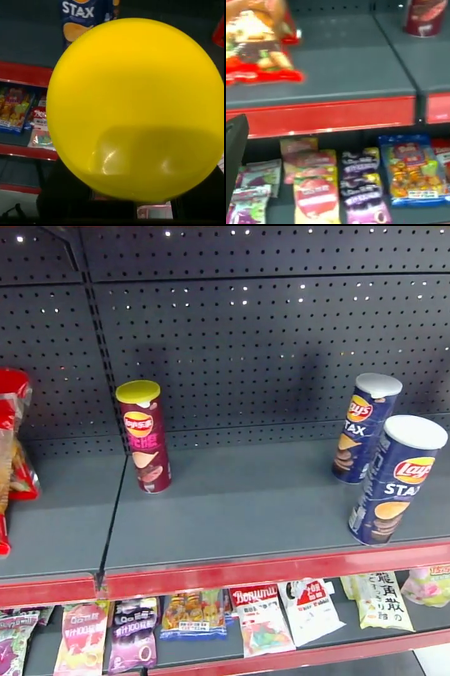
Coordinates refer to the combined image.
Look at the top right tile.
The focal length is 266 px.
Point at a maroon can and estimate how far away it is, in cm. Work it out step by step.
Pixel: (428, 10)
Endpoints: (407, 6), (443, 14)
Apparent size = sqrt((443 - 407)^2 + (14 - 6)^2) = 37 px
True size ≈ 6.2 cm
Distance from the camera = focal length * true size / apparent size = 266 * 6.2 / 37 = 44.6 cm
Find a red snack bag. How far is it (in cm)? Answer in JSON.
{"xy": [232, 39], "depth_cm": 35.4}
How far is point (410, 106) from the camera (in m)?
0.349
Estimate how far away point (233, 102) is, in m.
0.341
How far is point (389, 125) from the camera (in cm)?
35.7
